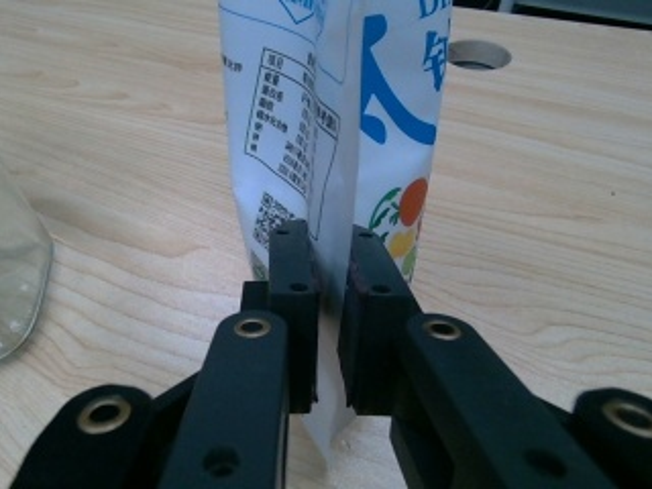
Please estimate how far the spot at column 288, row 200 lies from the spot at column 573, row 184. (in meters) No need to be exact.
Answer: 0.18 m
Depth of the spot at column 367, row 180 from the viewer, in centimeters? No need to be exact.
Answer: 12 cm
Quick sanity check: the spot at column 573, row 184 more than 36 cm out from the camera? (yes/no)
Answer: no
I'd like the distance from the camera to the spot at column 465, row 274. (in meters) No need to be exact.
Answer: 0.20 m
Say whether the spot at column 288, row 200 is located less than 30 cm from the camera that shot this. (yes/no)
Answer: yes
